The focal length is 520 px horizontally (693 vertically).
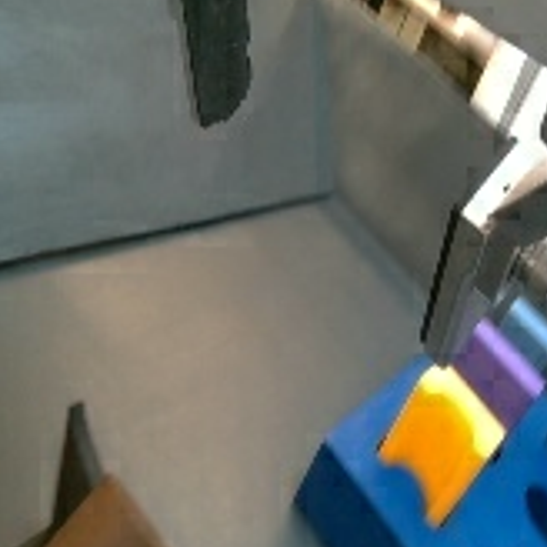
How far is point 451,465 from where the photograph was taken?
292 millimetres

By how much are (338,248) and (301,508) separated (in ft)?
0.881

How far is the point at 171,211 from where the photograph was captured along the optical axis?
45.6 centimetres

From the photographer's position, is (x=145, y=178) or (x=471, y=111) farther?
(x=471, y=111)

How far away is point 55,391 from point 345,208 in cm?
38.7

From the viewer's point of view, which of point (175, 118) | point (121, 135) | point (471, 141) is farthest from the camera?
point (471, 141)

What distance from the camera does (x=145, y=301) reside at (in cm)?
39.4

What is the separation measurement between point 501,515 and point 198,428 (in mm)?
201

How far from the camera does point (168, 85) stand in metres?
0.464

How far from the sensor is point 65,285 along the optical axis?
37.3 cm

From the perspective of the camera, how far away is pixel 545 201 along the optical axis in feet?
0.311

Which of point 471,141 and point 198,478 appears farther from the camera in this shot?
point 471,141

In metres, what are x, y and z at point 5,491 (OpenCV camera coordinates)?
(-0.138, 0.084, 0.269)

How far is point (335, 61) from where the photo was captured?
0.622m

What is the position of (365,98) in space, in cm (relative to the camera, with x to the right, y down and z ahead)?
(10.6, -15.1, 60.0)

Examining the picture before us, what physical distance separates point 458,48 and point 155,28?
1.634m

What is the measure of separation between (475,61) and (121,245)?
1702 millimetres

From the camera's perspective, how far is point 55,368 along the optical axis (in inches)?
12.83

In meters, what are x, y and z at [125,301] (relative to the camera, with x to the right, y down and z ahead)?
(-0.108, 0.016, 0.386)

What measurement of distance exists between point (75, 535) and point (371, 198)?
0.474 m

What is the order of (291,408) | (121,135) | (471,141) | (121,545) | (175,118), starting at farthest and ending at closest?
(471,141) → (175,118) → (121,135) → (291,408) → (121,545)

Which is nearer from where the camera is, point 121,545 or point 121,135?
point 121,545

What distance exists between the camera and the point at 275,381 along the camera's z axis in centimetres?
39.4
